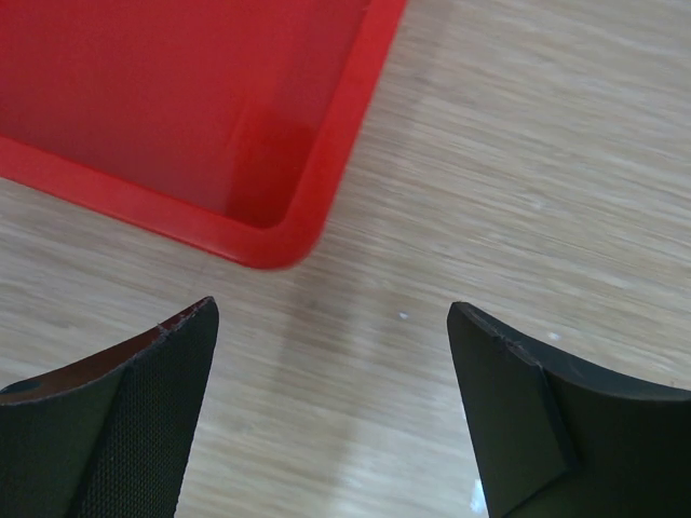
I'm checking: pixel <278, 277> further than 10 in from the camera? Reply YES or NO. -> NO
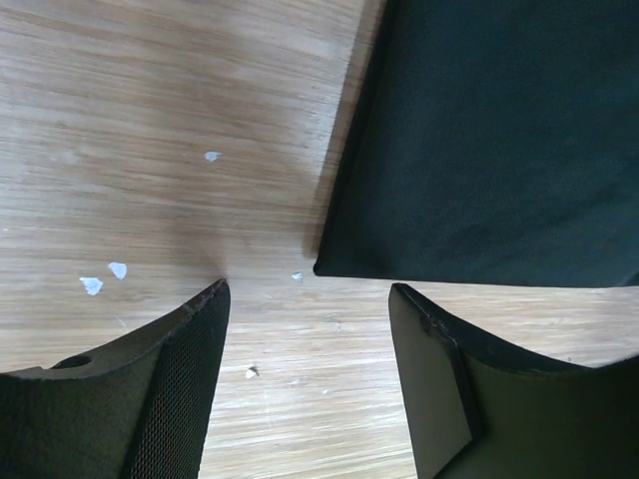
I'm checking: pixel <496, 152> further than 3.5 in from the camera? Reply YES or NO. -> YES
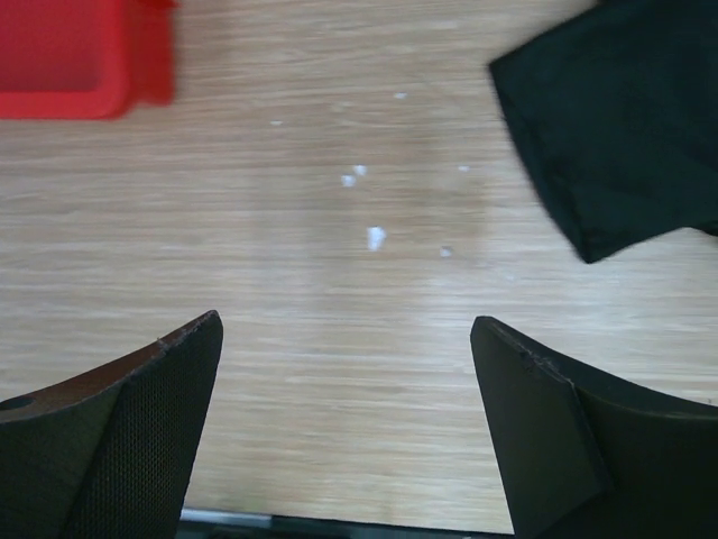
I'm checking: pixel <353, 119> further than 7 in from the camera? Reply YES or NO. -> YES
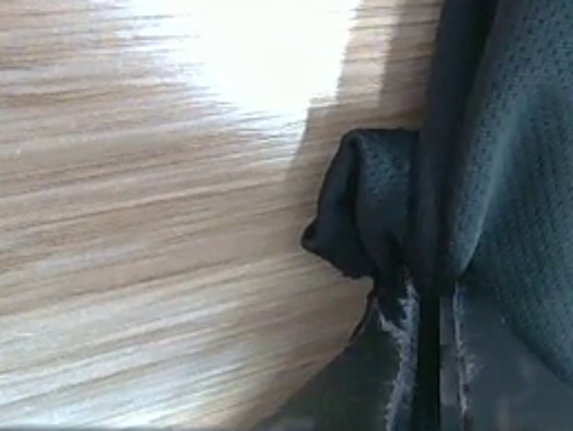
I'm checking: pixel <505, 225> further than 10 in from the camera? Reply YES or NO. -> NO
